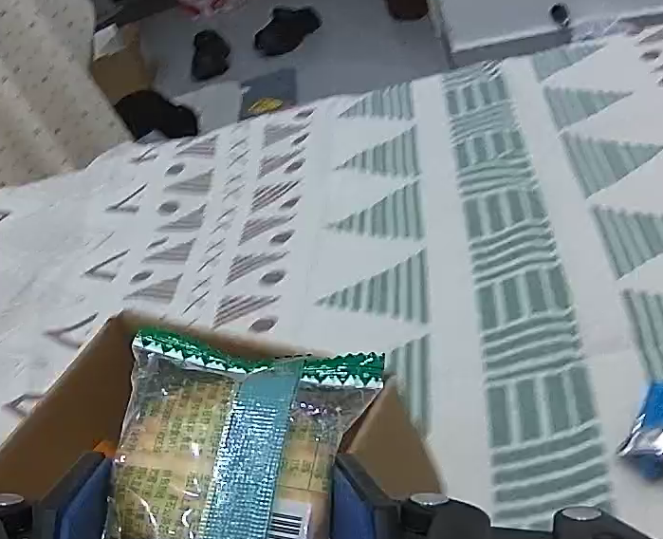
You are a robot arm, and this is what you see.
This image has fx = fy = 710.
### I'd like the distance from the camera to point column 232, row 64. (in millimetres) A rough figure will do. Answer in a sentence.
That's 2041 millimetres.

### Could you estimate how far point column 432, row 379 is from the camera in millimetres? A rough figure will do. Tell me briefly.
Estimated at 368 millimetres.

### Tell me the distance from the camera to point column 173, row 49. (in millimetres) A rough figure will do. Tell me briefly.
2316 millimetres or so.

### Give the depth of point column 653, row 442 relative to the camera. (in millimetres) A rough figure will do. Answer in a sentence.
The camera is 272 millimetres from point column 653, row 442.

### Let me know the depth of point column 308, row 246. (in millimetres) A rough figure will do. Tell me briefly.
Somewhere near 493 millimetres.

### How much is the distance from point column 173, row 49 to point column 653, row 442 in millimetres? A rough figure will do. Tell me briefly.
About 2305 millimetres.

